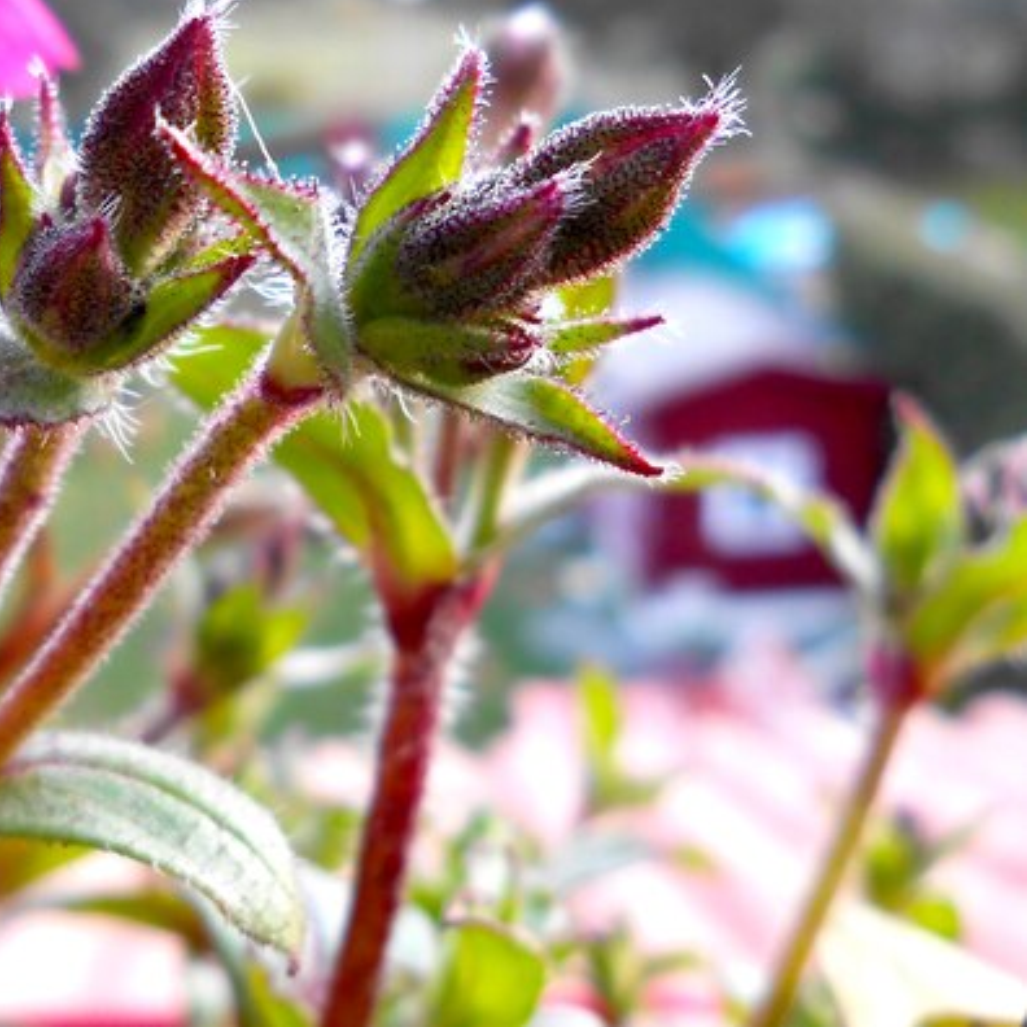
As the crow flies, the hairy stem at (123, 582) to the green leaf at (146, 823) is 1 centimetre.
The purple-tinged bud at (143, 154) appears at a camera distance of 10 centimetres.
The camera depth at the green leaf at (146, 823) is 11 centimetres.
The estimated depth of the hairy stem at (123, 582) from the camera is 11 centimetres.
The purple-tinged bud at (143, 154) and point (525, 387) are 2 centimetres apart.
The estimated depth of point (27, 805) from the camera is 11 centimetres.
Along the camera's viewing axis, point (973, 590) is 15 centimetres out.
Point (621, 154) lies at roughly 10 centimetres from the camera.
